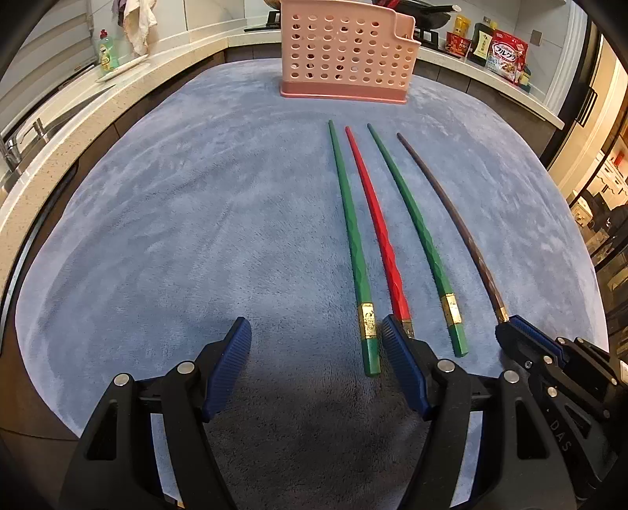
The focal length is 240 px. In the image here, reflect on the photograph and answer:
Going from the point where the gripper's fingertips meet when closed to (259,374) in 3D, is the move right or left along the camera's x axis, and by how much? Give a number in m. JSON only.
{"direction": "left", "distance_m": 0.028}

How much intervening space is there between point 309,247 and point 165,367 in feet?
0.38

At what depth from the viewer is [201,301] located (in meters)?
0.13

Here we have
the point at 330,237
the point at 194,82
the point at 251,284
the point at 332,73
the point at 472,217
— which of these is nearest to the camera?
the point at 251,284

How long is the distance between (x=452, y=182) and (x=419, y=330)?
154 mm

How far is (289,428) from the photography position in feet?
0.32

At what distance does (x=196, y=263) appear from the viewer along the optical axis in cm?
14.1

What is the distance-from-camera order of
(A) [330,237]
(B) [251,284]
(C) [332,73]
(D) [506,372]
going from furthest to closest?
(C) [332,73], (A) [330,237], (B) [251,284], (D) [506,372]

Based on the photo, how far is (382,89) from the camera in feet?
0.90

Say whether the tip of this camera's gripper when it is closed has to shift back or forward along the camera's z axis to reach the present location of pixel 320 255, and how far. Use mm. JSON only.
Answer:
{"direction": "forward", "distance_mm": 19}

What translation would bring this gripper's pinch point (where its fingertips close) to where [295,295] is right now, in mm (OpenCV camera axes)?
(-11, -11, 4)

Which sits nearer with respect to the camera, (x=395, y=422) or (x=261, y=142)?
(x=395, y=422)

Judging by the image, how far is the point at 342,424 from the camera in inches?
3.90

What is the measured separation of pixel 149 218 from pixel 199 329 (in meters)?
0.10

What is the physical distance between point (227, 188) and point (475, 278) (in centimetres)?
20.0

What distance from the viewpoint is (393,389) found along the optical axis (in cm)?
10.9

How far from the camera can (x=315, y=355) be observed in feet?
0.39

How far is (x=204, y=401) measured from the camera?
0.06 meters

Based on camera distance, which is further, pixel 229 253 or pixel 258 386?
pixel 229 253

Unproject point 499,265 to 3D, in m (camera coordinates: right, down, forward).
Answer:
(0.149, 0.009, 0.154)

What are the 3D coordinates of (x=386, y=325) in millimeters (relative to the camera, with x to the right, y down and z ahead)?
(36, 36, 114)

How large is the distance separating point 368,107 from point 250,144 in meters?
0.17

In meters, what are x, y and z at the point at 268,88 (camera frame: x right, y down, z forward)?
(-0.068, -0.247, 0.293)

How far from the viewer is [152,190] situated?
0.17 m

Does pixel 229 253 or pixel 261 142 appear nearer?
pixel 229 253

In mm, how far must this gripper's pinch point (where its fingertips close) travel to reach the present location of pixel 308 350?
20

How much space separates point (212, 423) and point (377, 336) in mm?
101
